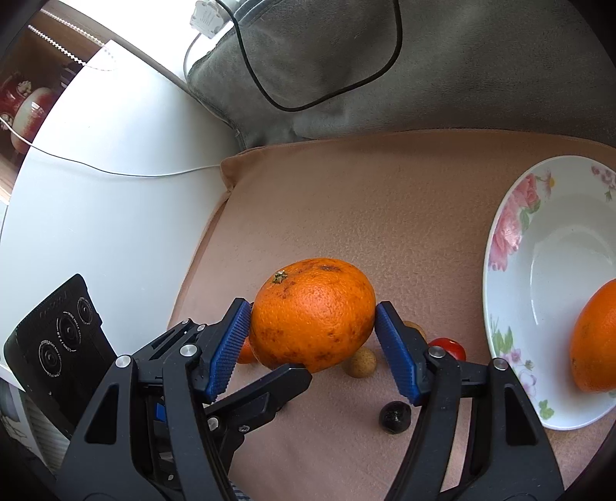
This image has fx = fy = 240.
- Distance from camera to the surface at <122, 223>: does it exceed 27 inches? (Y/N)
- N
- Work out how far the surface at <119, 256> is from the camera's viewpoint. In inches, please.
- ~11.2 inches
- Estimate the distance that separates the surface at <313, 146> and the surface at <142, 215>. In inches, please.
- ~11.2 inches
- What's the distance from my viewpoint to the surface at <210, 412>, in inches?
- ~2.9 inches
- depth of the surface at <202, 177> relative to the surface at <313, 146>, how much more
In inches, please.
- ~2.8 inches
- What's the camera depth reading for the surface at <142, 215>, in inches?
- ~12.1 inches
